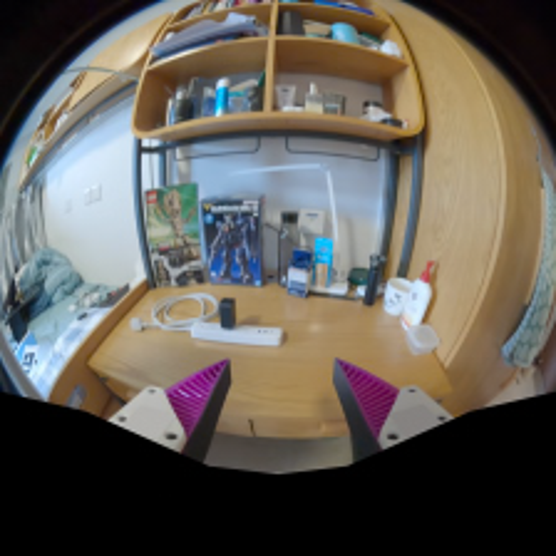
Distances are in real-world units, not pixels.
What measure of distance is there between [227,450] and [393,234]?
1246 millimetres

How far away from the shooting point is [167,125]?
449 mm

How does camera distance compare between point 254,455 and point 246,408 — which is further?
point 254,455

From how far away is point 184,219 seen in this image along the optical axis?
66.5 centimetres

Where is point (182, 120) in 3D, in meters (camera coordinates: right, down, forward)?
(-0.274, -0.447, 0.446)

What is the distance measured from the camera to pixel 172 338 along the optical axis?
497mm

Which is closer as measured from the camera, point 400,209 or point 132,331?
point 132,331

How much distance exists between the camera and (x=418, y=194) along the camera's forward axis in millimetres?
513

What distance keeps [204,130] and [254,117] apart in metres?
0.179

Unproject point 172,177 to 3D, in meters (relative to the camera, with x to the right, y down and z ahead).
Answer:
(-0.441, -0.415, 0.755)

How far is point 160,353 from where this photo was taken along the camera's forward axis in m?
0.444

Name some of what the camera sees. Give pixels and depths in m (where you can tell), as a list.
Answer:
- wooden desk [274,373]: 0.421 m
- white power strip [239,328]: 0.509 m
- small white cup [405,299]: 0.544 m
- dark charger plug [227,311]: 0.482 m
- bed [45,311]
- white cable [174,313]

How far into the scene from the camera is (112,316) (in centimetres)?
51.3

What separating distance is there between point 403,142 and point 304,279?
56.4 centimetres

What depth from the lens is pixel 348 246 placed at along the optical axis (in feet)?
2.750

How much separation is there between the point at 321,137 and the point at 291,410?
28.06 inches

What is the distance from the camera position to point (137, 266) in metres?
0.925

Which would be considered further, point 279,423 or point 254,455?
point 254,455
